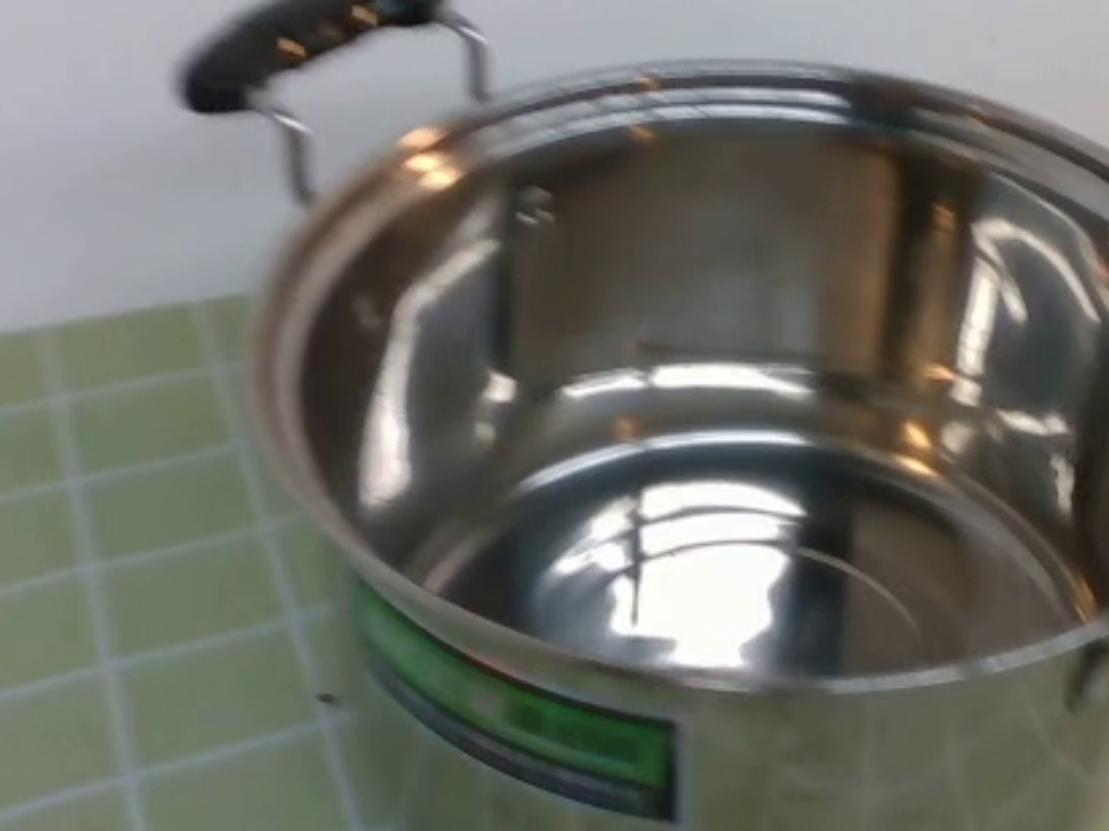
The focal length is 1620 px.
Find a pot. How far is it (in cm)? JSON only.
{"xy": [760, 428], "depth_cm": 51.9}
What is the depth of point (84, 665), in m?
0.463
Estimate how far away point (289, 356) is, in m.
0.366
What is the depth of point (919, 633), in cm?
48.6
